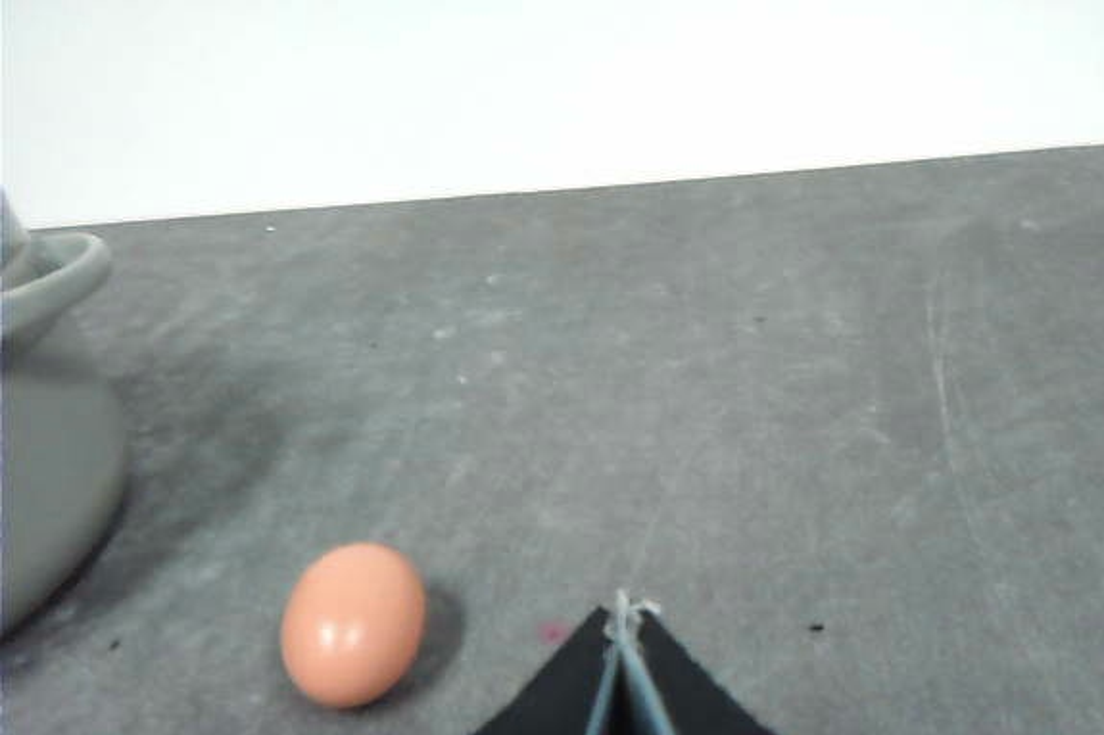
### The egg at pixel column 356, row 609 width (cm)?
4.3 centimetres

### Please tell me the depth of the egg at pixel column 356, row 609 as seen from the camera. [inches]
10.5 inches

